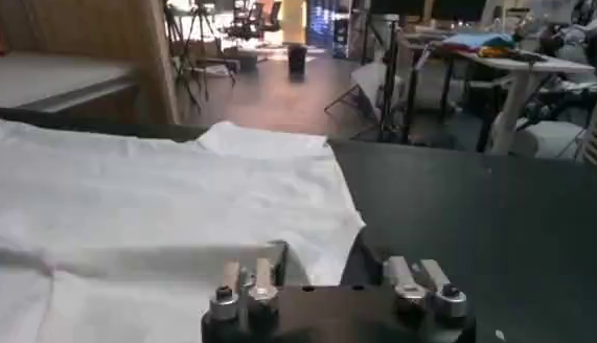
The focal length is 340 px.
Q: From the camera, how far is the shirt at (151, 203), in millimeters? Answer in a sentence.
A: The depth of the shirt at (151, 203) is 366 mm.
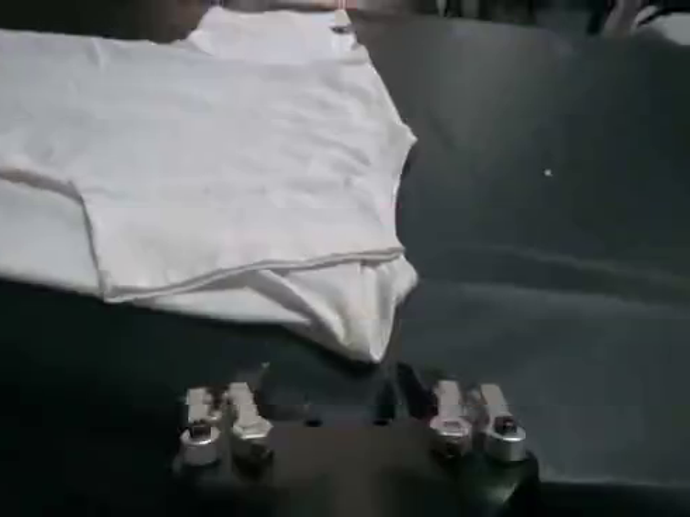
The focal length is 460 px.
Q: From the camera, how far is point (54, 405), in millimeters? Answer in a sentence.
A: The depth of point (54, 405) is 219 mm.
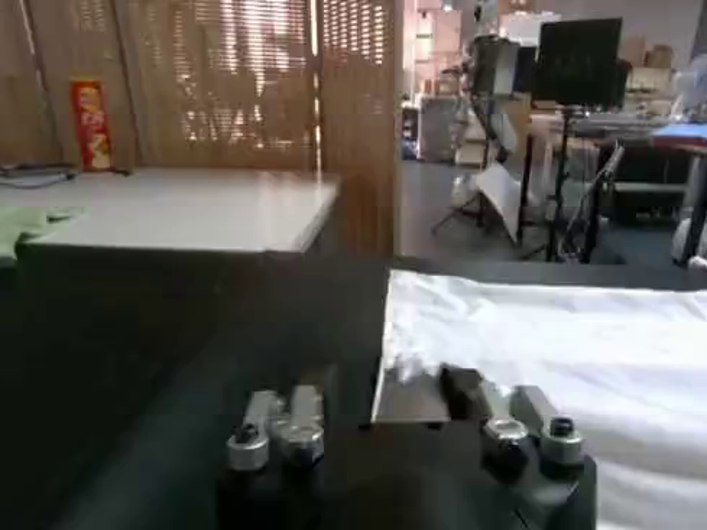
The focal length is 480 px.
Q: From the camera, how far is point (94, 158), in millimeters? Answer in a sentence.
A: The depth of point (94, 158) is 1118 mm.
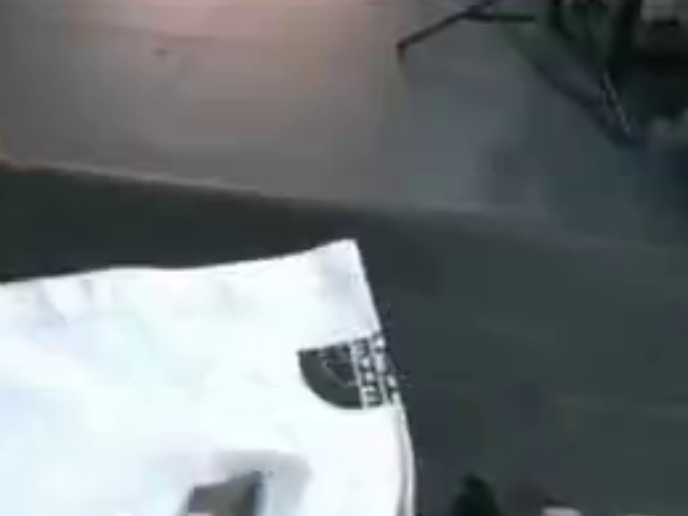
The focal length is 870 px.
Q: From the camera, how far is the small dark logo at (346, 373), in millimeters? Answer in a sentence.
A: The depth of the small dark logo at (346, 373) is 235 mm.
